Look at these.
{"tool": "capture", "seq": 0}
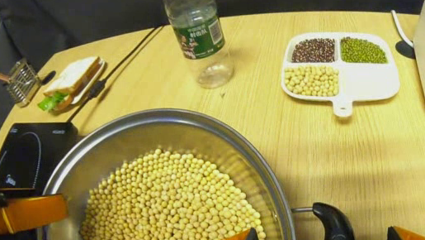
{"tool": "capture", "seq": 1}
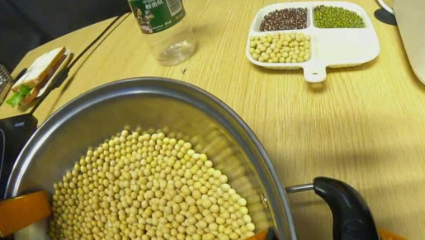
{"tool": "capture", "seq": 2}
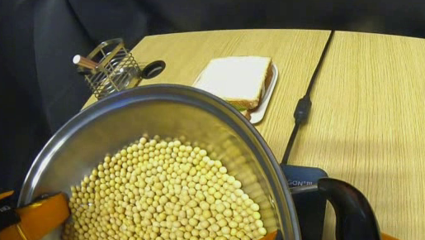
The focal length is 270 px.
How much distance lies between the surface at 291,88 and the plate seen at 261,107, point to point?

0.066m

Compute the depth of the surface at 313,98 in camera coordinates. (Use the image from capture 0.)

0.291m

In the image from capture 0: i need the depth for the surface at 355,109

0.276m

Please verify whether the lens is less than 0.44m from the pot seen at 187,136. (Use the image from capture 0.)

yes

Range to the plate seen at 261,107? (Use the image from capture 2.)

0.374m

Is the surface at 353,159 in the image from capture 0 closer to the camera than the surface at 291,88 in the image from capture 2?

yes

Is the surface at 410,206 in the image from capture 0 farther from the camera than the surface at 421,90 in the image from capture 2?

no

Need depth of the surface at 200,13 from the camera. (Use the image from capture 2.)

0.660m

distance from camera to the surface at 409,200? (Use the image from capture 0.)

0.183m

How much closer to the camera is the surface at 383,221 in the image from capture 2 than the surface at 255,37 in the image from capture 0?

0.243m

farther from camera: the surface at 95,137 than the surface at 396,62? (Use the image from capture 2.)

no

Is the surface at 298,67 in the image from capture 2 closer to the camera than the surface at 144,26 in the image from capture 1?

no

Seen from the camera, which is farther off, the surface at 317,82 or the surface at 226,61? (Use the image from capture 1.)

the surface at 226,61

